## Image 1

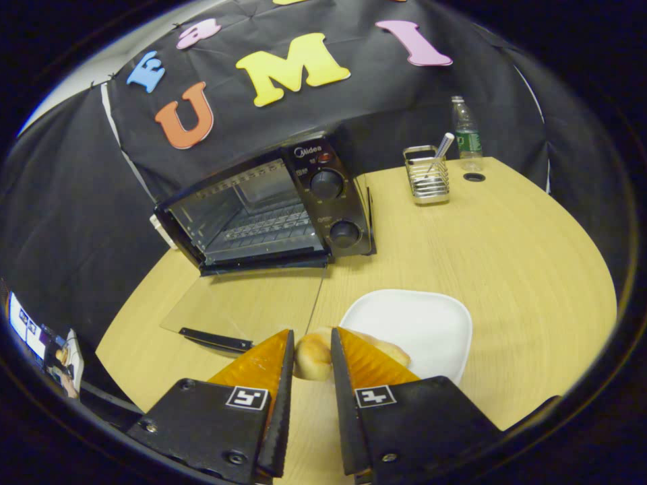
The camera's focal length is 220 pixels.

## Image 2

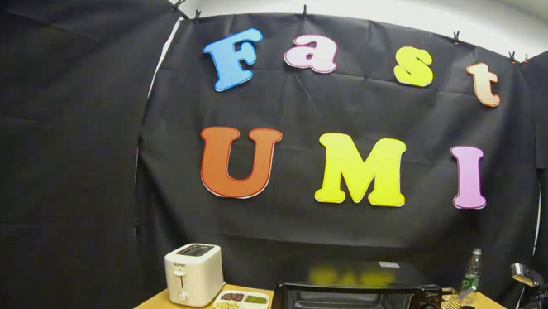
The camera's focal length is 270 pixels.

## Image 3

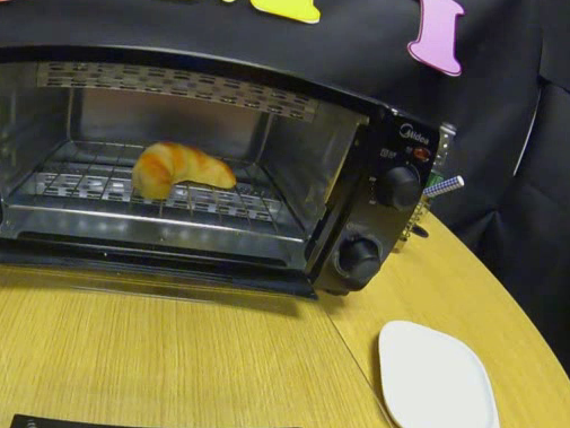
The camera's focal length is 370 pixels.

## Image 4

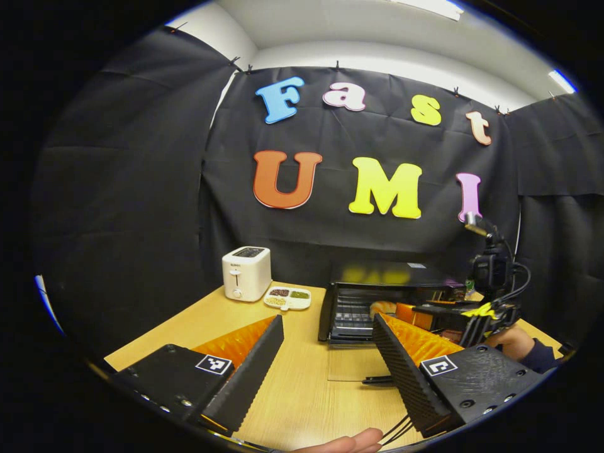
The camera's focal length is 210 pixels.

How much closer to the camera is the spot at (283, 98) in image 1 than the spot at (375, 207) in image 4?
25.0 centimeters

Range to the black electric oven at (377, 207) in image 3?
26.9 centimeters

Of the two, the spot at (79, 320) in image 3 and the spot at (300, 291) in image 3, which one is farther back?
the spot at (300, 291) in image 3

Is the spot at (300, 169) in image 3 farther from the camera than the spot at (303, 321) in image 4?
no

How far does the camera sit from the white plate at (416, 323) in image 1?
19.3 centimeters

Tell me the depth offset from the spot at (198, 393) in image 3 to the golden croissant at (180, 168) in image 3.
11.9 centimeters

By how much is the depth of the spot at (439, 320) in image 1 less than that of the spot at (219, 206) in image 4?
65.4 centimeters

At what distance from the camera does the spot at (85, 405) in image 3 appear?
14.0 centimeters

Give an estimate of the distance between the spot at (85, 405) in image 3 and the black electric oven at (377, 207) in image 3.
24.6 centimeters

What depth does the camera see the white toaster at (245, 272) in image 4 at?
55.0 centimeters

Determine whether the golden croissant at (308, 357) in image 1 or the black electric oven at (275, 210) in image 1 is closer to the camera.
the golden croissant

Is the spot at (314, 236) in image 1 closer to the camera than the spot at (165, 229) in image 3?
no

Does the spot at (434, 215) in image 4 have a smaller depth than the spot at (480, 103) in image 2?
yes

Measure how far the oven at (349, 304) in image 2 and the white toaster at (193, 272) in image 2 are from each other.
41.0 centimeters

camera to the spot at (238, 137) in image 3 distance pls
41.6 centimeters

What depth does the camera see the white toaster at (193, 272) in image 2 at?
57.8 centimeters

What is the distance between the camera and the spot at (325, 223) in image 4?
83.9 centimeters

